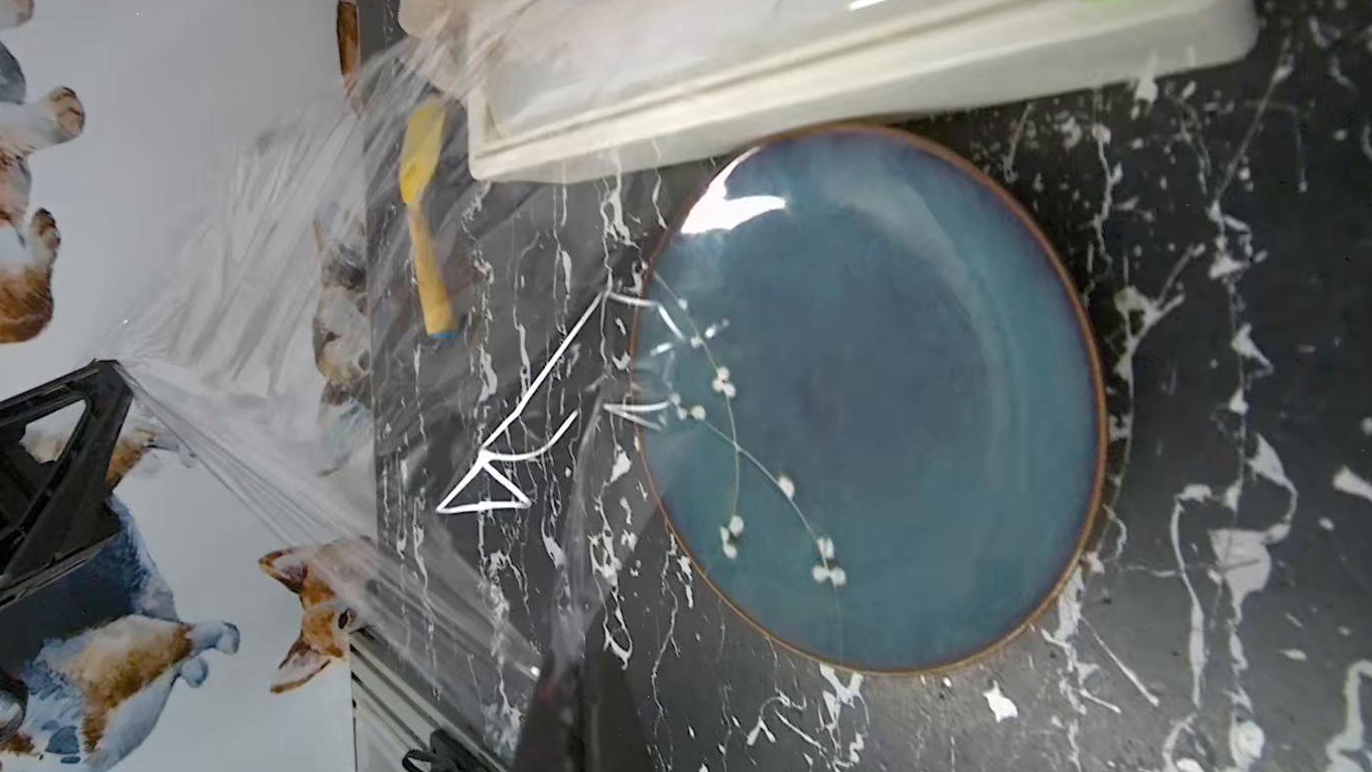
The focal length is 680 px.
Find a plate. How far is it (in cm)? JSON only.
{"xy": [869, 369], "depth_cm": 29.9}
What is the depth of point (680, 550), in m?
0.40
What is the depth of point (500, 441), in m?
0.54
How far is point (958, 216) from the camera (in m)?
0.26
